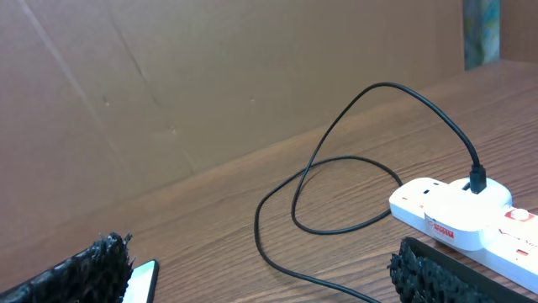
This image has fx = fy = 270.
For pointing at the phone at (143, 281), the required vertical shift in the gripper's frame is down.
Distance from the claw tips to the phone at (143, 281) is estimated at 14.3 in.
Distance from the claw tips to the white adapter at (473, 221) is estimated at 8.6 in.
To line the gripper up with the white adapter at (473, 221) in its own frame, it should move 6.8 in right and 3.0 in down.
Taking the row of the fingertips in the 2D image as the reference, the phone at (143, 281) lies below it.
